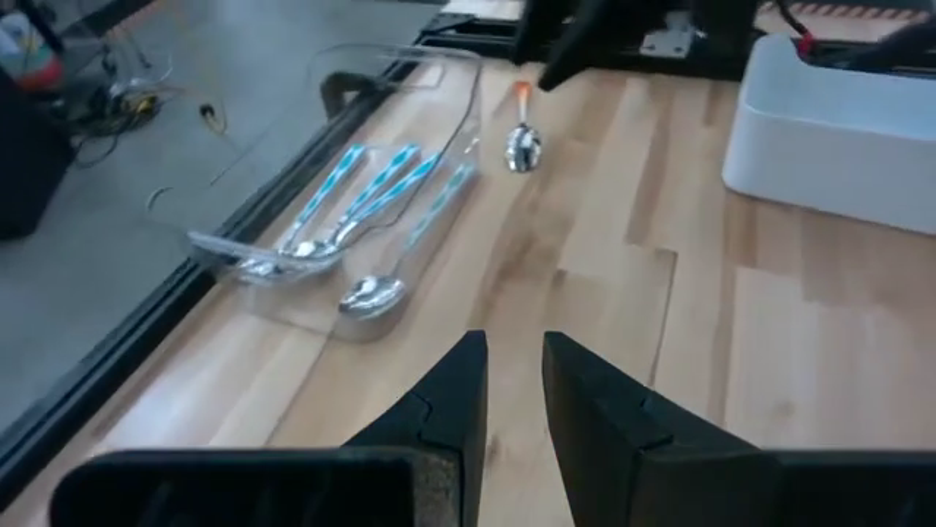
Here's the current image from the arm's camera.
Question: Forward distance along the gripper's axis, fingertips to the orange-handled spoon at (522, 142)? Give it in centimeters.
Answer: about 40.8 centimeters

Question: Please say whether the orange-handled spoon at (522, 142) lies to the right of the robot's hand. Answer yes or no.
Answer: yes

